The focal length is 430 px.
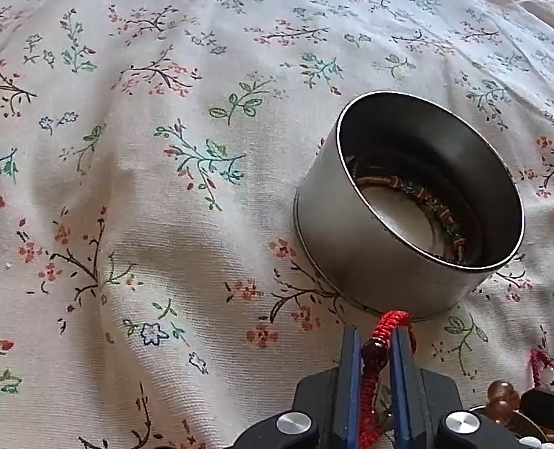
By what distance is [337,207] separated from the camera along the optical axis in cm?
15.9

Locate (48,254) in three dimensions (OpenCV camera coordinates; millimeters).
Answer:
(-107, 13, 177)

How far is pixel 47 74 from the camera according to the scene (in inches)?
8.53

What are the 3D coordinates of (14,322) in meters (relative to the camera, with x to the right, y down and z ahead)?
(-0.112, 0.039, 0.150)

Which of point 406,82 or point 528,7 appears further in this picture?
point 528,7

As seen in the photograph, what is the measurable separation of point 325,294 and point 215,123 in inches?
4.14

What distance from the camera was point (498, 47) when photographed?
353mm

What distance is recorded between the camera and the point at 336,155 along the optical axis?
15.7 cm

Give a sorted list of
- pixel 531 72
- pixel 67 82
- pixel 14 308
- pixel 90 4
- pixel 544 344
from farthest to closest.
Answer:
pixel 531 72 > pixel 90 4 > pixel 67 82 > pixel 544 344 > pixel 14 308

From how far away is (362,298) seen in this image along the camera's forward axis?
6.84 inches

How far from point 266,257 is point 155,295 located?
49 mm

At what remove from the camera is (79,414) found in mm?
132

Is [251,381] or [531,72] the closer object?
[251,381]

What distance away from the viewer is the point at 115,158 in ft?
0.596

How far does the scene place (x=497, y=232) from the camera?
18.3 centimetres

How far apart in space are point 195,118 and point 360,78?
11.7cm

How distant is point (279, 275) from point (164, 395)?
68mm

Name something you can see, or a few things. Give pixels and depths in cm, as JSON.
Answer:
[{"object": "bedspread", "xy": [97, 96], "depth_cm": 23.2}]
